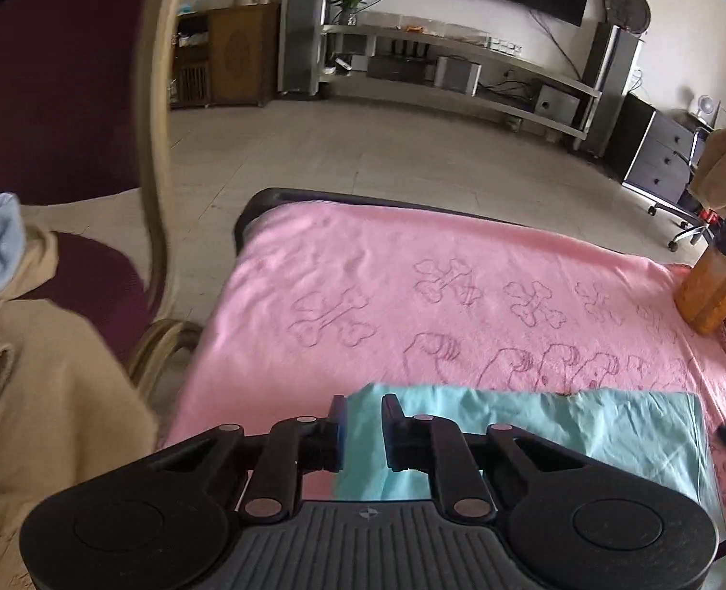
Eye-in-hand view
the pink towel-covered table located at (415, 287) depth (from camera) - 12.6 in
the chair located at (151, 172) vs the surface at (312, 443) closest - The surface at (312, 443)
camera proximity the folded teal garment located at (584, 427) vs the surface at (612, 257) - The folded teal garment located at (584, 427)
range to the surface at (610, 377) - 10.6 in
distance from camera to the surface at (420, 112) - 74.7 in
